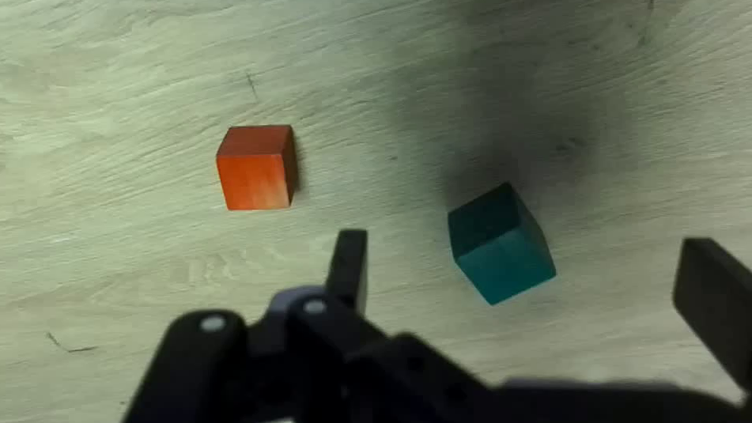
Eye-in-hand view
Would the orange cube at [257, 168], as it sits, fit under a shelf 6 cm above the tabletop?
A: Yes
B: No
A: Yes

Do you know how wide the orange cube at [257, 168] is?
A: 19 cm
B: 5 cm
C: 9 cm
B: 5 cm

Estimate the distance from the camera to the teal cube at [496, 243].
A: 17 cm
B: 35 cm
B: 35 cm

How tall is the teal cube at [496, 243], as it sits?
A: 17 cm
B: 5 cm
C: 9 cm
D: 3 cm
B: 5 cm

